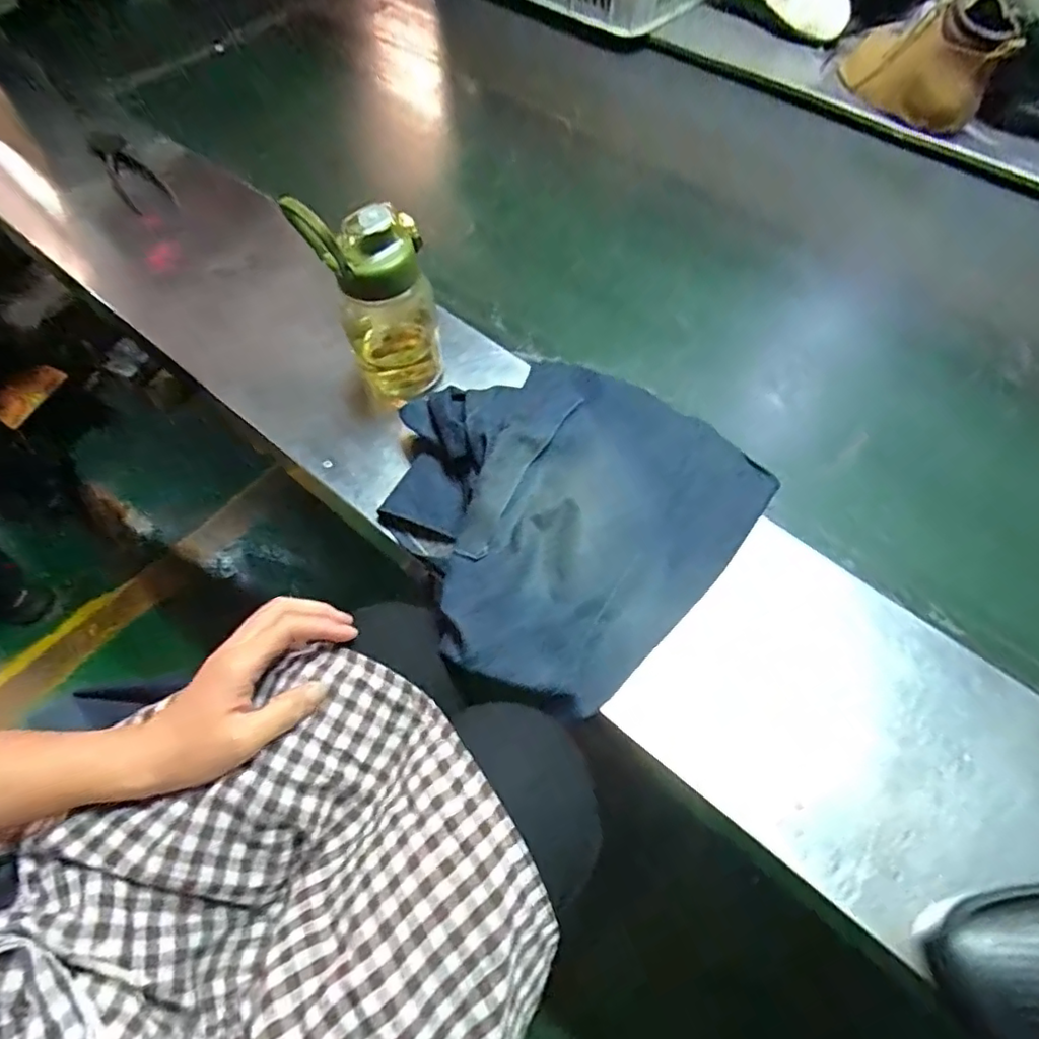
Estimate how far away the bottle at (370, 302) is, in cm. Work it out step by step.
Opposite edges: (287, 195), (393, 409)
Actual size ≈ 22.1 cm
Size in the image = √((393 - 287)² + (409 - 195)²) = 239 px
Focal length ≈ 600 px
Distance from the camera = focal length × actual size / size in the image = 600 × 22.1 / 239 = 55.5 cm
